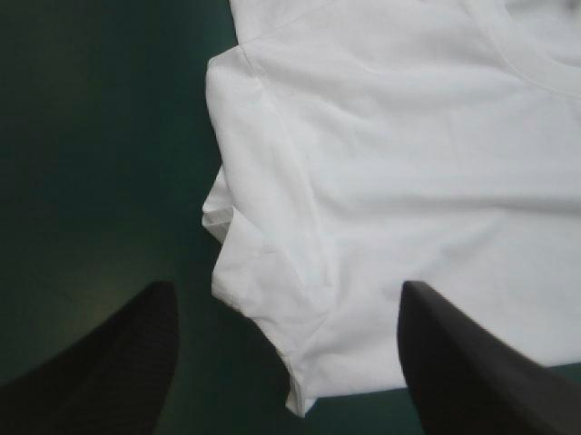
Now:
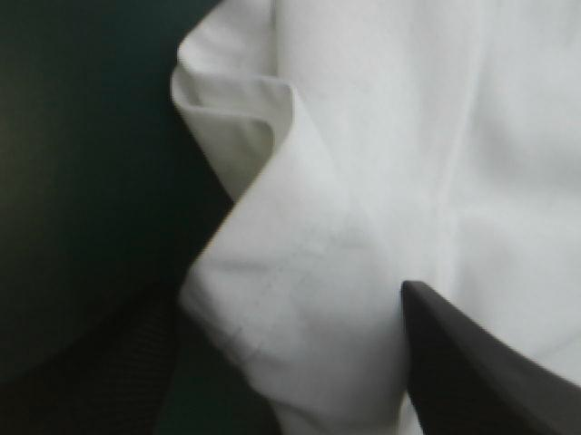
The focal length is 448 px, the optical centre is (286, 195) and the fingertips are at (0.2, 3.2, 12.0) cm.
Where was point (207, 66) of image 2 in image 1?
[211, 209]
